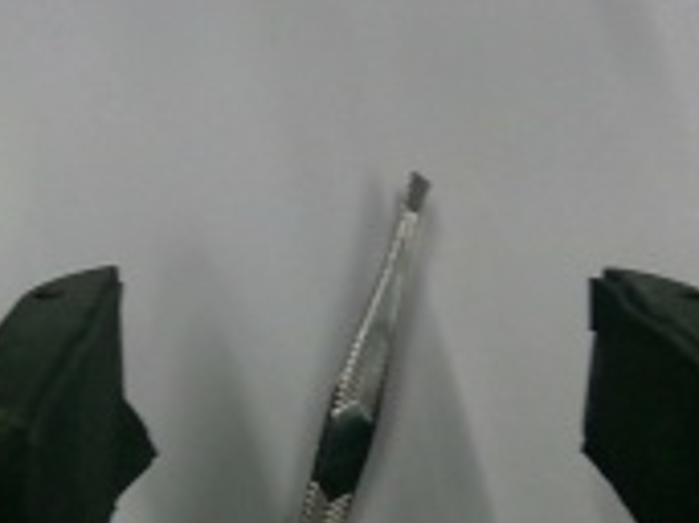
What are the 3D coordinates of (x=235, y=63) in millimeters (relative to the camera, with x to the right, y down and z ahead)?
(-19, -32, 142)

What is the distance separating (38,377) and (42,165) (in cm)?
7.2

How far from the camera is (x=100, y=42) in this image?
141 mm

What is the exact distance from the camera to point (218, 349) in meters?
0.131

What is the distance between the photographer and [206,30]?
14.3cm

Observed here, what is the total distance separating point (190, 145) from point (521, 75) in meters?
0.054

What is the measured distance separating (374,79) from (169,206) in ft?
0.126

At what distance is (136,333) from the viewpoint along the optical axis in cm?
13.1

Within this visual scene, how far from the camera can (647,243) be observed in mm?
140

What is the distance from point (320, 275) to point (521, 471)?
0.134 feet

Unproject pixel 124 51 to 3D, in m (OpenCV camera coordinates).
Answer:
(-0.036, -0.034, 0.141)

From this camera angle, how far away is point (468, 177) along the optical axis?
140 millimetres

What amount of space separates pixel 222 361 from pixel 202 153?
33mm

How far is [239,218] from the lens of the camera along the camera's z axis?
0.136m

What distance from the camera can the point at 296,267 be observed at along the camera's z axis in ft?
0.443

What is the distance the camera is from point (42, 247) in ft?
0.435

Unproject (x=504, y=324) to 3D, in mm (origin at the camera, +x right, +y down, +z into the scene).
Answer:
(23, 10, 135)
